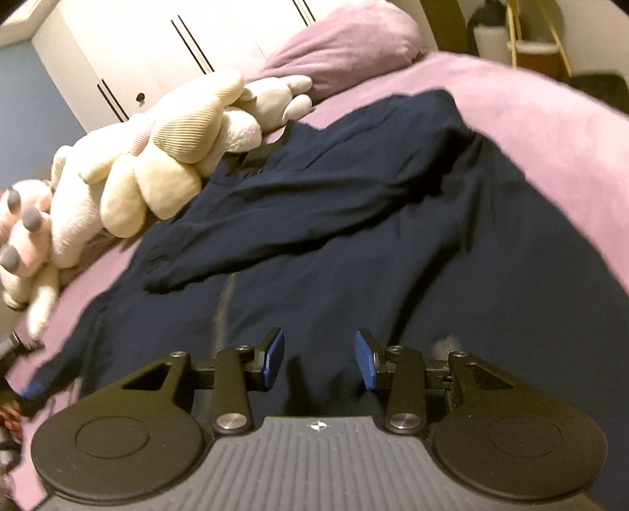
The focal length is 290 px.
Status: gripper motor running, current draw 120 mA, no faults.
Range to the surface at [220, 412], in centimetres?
It's 6.0 cm away.
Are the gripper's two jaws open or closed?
The jaws are open, with a gap between their tips.
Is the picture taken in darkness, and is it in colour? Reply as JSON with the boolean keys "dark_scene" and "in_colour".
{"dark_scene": false, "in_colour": true}
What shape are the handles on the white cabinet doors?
They are long, thin, straight bars.
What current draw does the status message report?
120 mA
